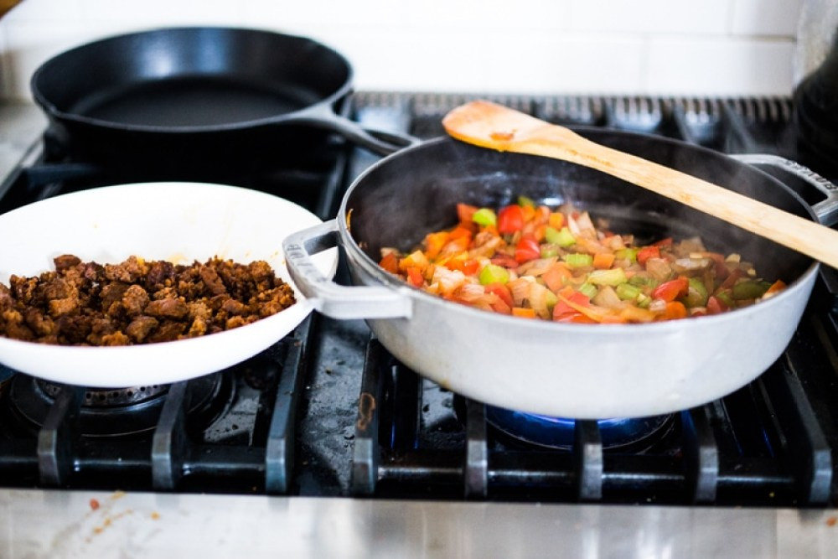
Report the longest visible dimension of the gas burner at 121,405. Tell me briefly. My estimate is 15.3 centimeters.
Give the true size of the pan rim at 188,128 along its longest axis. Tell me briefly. It's 26.8 centimeters long.
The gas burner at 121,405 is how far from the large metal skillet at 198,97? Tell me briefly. My estimate is 38.5 centimeters.
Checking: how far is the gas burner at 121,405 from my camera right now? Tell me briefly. About 90.5 centimeters.
